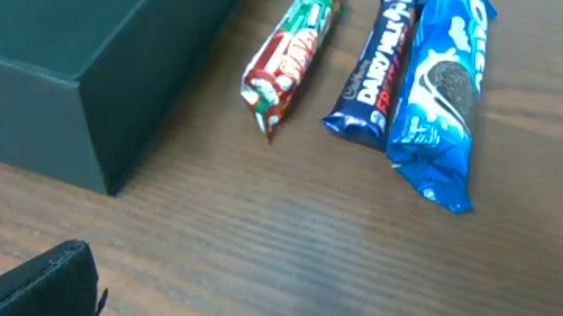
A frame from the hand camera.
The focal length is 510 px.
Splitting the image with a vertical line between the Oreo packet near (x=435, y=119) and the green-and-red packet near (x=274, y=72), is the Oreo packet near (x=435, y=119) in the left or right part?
right
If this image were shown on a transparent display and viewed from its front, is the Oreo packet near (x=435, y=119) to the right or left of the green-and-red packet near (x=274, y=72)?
right
